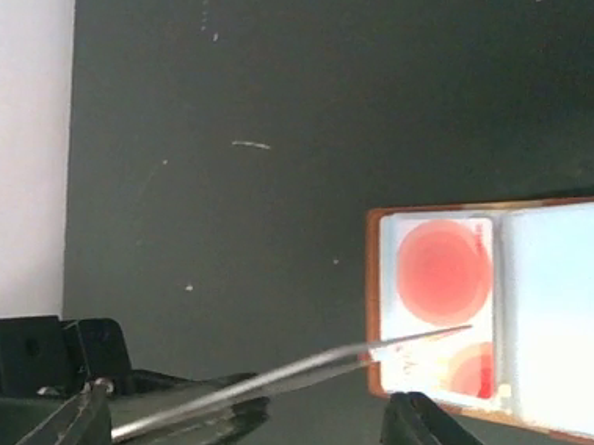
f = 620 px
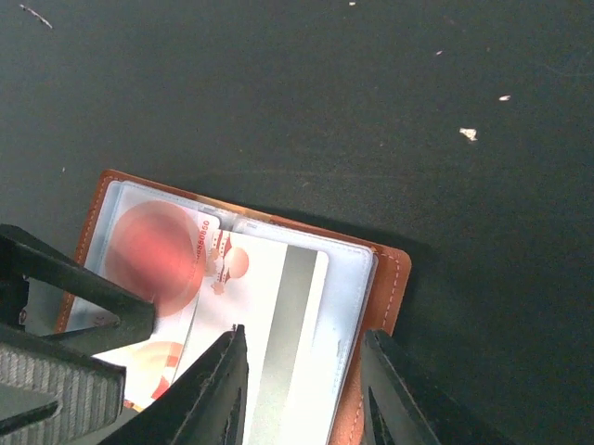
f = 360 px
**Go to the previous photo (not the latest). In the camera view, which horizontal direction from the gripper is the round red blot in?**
right

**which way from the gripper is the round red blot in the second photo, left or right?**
left

